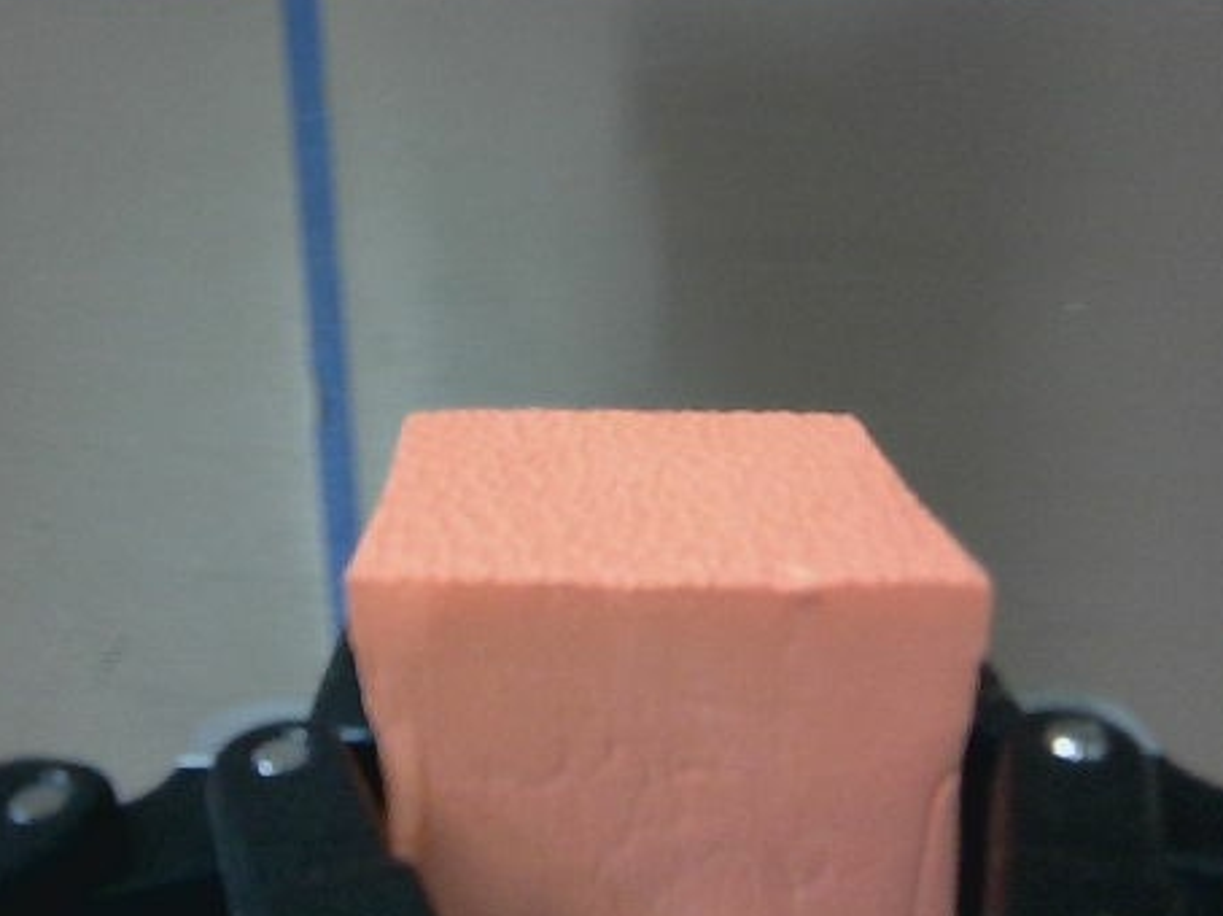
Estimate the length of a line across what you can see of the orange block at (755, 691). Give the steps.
True size ≈ 5.6 cm
Endpoints: (365, 691), (973, 691)
Size in the image = 973 - 365 = 608 px
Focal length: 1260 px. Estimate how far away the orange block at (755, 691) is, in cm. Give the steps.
Distance = focal length · true size / size in the image = 1260 · 5.6 / 608 = 11.6 cm
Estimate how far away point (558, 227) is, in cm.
31.4
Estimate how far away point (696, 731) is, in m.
0.118
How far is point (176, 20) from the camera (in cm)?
31.2
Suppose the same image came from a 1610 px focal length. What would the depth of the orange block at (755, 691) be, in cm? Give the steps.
Distance = focal length · true size / size in the image = 1610 · 5.6 / 608 = 14.8 cm
